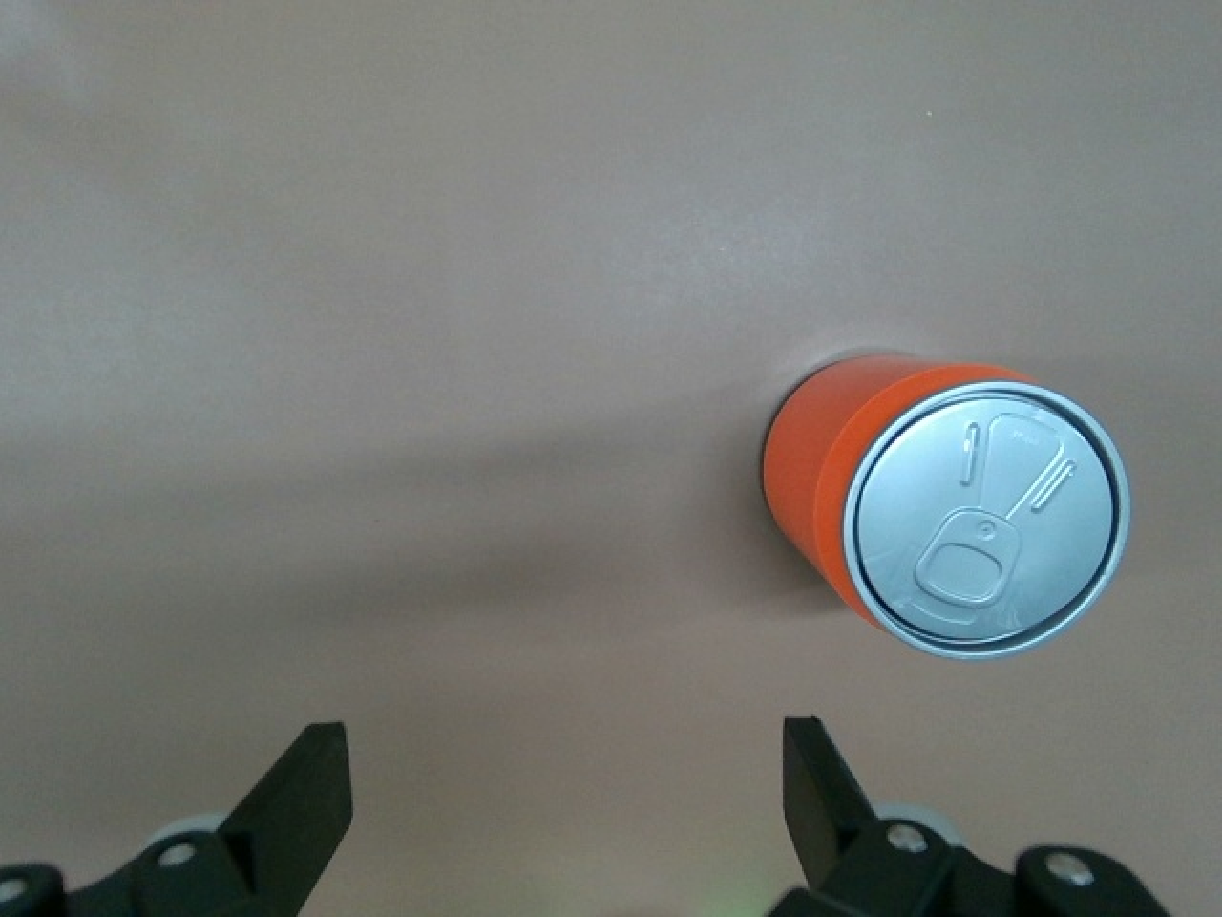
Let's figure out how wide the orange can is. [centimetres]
16.3 centimeters
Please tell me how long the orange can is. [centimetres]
24.6 centimeters
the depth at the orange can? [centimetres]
41.9 centimeters
